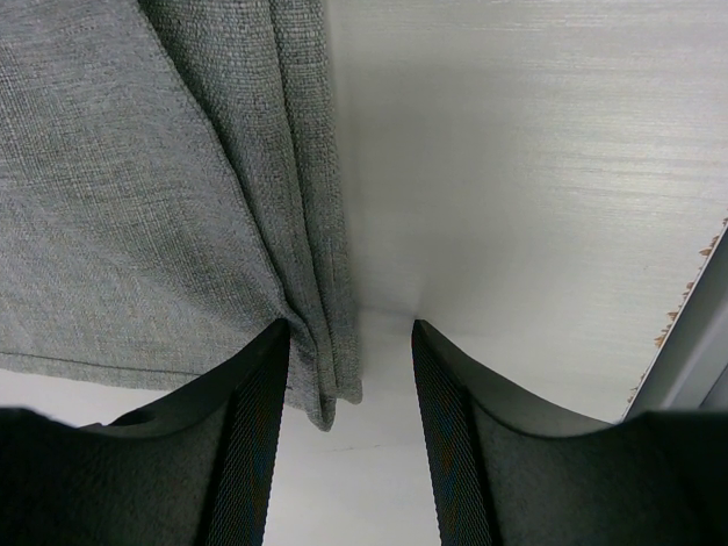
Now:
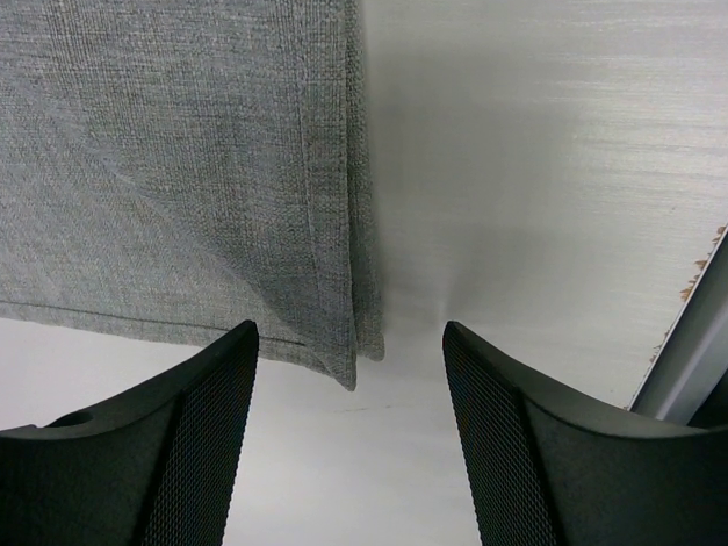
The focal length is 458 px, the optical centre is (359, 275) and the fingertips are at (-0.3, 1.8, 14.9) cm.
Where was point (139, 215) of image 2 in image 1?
[117, 269]
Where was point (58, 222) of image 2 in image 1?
[33, 274]
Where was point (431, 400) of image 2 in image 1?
[409, 437]
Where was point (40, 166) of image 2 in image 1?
[15, 222]
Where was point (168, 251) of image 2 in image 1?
[147, 302]
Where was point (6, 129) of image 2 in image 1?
out of view
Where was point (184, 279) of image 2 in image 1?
[162, 328]
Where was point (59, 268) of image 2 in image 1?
[33, 318]
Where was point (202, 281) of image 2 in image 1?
[181, 330]
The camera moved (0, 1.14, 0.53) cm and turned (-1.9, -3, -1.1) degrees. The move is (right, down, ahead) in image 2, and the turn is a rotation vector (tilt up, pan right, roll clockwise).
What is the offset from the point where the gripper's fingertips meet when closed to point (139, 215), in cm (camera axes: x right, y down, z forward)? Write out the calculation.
In image 1: (117, 269)
Lens distortion: small
With the camera's turn undone = (117, 269) rotated by (1.9, 3, 1.1) degrees = (147, 250)
Shift in y = 250 - 215 = 35 px
Pixels from centre = 250 - 275 = -25 px
Depth = (focal length * move down - pixels from centre * move ahead) / shift = (458 * 1.14 - (-25) * 0.53) / 35 = (522.12 - (-13.25)) / 35 = 535.37 / 35 = 15.3 cm
Right of the camera = (x - centre x) * depth / focal length = (139 - 359) * 15.3 / 458 = -7.3 cm
Down from the camera = (y - centre y) * depth / focal length = (215 - 275) * 15.3 / 458 = -2.0 cm
Offset = (right, down, depth) - fingertips = (-7.3, -2.0, 15.3) - (-0.3, 1.8, 14.9) = (-7.0, -3.8, 0.4) cm
Between the fingers? no
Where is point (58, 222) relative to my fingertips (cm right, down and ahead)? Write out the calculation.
In image 1: (33, 274)
Lens distortion: small
With the camera's turn undone = (33, 274) rotated by (1.9, 3, 1.1) degrees = (68, 253)
Shift in y = 253 - 222 = 31 px
Pixels from centre = 253 - 275 = -22 px
Depth = (focal length * move down - pixels from centre * move ahead) / shift = (458 * 1.14 - (-22) * 0.53) / 31 = (522.12 - (-11.66)) / 31 = 533.78 / 31 = 17.2 cm
Right of the camera ~ -11.5 cm
Down from the camera ~ -2.0 cm
Offset = (right, down, depth) - fingertips = (-11.5, -2.0, 17.2) - (-0.3, 1.8, 14.9) = (-11.2, -3.8, 2.3) cm
Between the fingers? no
